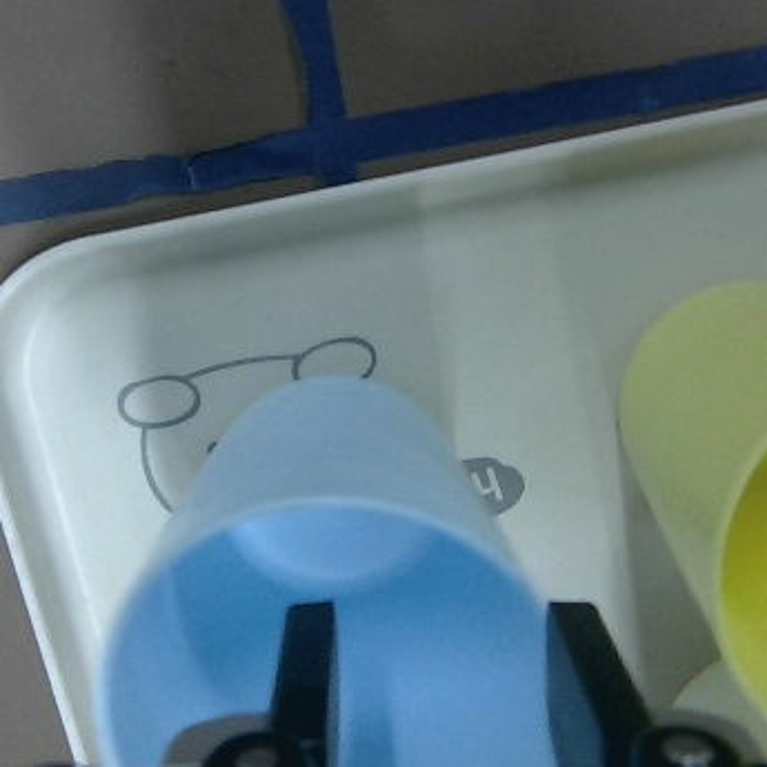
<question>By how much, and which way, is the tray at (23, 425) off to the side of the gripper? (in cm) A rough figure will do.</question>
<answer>9 centimetres to the left, roughly.</answer>
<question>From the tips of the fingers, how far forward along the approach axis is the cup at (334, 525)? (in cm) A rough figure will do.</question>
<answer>8 centimetres.</answer>
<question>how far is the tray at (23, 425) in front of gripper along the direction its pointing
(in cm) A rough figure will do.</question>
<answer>About 7 centimetres along the axis.</answer>
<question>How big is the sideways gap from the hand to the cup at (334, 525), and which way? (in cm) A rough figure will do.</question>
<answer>That's 2 centimetres to the left.</answer>
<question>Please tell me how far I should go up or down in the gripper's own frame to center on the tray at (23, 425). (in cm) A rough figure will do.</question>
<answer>Move 2 centimetres up.</answer>
